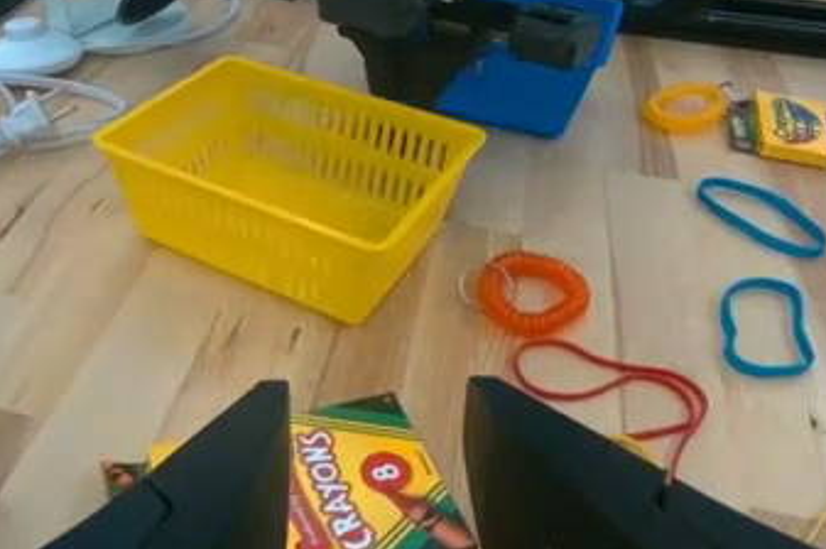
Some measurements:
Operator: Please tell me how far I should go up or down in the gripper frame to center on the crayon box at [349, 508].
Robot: The gripper's vertical error to the crayon box at [349, 508], expressed in its own frame, is 11 cm down.
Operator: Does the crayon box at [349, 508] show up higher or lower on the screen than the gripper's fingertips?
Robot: The crayon box at [349, 508] is lower in the photo.
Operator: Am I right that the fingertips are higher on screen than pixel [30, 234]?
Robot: No.
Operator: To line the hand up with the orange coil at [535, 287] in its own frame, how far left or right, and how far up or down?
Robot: Shift 9 cm to the right and 8 cm down.
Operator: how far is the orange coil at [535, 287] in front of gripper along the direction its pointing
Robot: About 26 cm along the axis.
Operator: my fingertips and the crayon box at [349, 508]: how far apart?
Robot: Roughly 17 cm.
